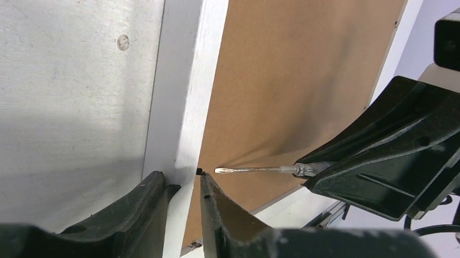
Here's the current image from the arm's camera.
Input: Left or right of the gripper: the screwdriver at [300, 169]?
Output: The answer is right.
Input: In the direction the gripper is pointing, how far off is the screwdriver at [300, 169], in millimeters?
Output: 41 millimeters along the approach axis.
